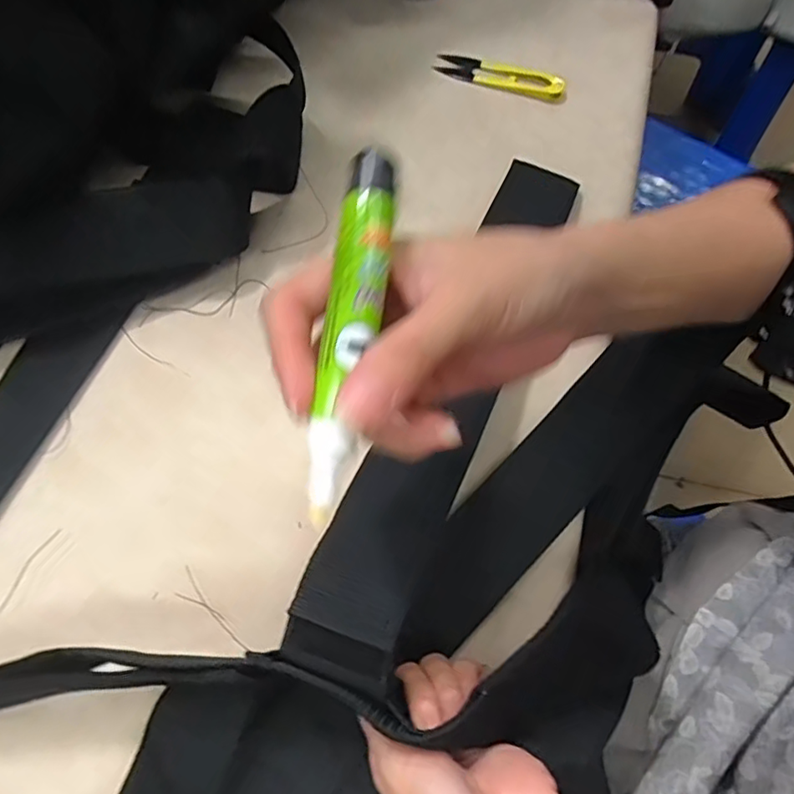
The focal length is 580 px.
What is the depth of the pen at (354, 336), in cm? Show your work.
Edge pixels: (379, 150), (320, 526)
True size across the line of sight ≈ 11.4 cm
Size in the image = √((379 − 320)² + (526 − 150)²) = 381 px
Depth = focal length × true size / size in the image = 580 × 11.4 / 381 = 17.4 cm
